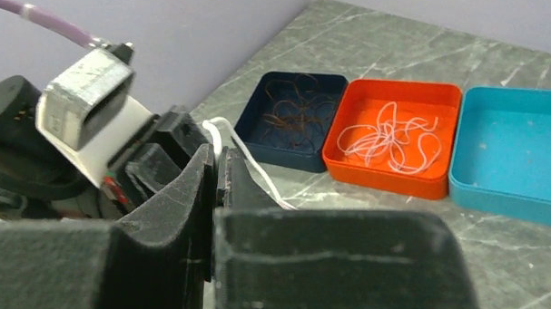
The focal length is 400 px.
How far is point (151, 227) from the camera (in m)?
0.074
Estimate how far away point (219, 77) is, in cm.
96.6
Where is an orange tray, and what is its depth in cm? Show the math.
Location: (428, 101)
Endpoints: (333, 125), (452, 143)
Apparent size = √((452 − 333)² + (143 − 125)²) = 120 px
Actual size ≈ 18.8 cm
Depth = focal length × actual size / apparent size = 400 × 18.8 / 120 = 62.7 cm
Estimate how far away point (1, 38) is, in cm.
64.7
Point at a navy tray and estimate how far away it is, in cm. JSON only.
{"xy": [287, 118], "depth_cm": 79.2}
